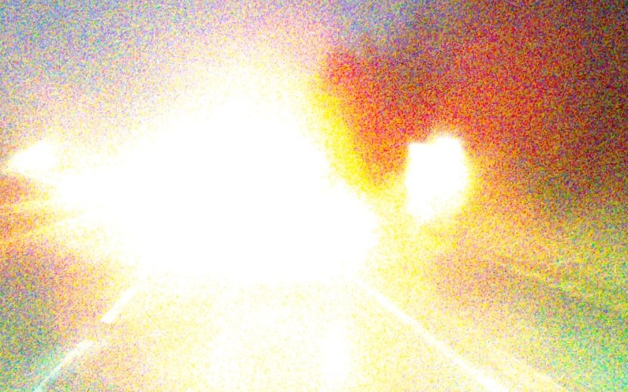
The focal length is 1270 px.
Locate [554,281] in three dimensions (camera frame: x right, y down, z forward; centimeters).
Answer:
(385, 130, 2051)

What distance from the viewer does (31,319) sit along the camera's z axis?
14.3 m

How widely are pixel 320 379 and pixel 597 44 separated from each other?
2468 cm

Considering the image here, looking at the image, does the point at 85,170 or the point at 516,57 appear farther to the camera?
the point at 85,170

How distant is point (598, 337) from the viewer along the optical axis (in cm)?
1214

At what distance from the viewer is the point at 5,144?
35.3 m

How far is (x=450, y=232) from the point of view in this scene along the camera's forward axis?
132 ft

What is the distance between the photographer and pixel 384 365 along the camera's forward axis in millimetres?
10907

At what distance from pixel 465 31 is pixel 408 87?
2.42 meters

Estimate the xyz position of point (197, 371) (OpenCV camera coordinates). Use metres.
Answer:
(-0.94, 1.35, 10.27)

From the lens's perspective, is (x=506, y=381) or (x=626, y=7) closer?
(x=506, y=381)

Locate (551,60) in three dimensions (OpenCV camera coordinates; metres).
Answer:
(6.86, -3.74, 36.84)

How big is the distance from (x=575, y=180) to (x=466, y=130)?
217 inches

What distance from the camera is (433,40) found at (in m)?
40.0

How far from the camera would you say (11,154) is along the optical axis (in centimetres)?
3539

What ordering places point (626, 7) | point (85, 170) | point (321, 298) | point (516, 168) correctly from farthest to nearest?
point (85, 170)
point (516, 168)
point (626, 7)
point (321, 298)

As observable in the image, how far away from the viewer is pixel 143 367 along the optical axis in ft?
33.5

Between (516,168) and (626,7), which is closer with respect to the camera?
(626,7)

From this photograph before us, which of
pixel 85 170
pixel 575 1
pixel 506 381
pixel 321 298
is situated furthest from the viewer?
pixel 85 170

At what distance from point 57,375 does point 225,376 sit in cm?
132

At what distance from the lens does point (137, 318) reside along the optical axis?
46.6ft

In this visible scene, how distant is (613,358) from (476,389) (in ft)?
5.23

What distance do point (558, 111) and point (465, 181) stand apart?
4.06m
